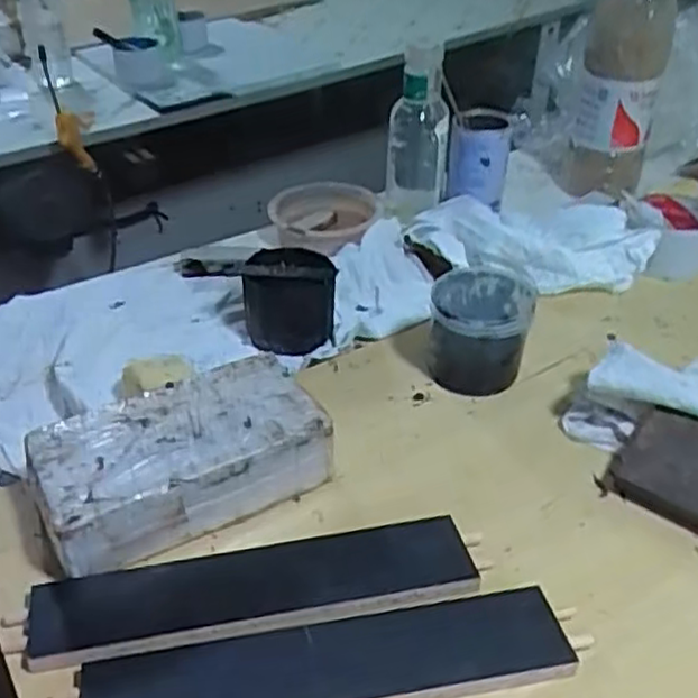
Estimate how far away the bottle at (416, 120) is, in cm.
91.1
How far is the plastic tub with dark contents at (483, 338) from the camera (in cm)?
67.5
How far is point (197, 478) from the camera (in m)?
0.55
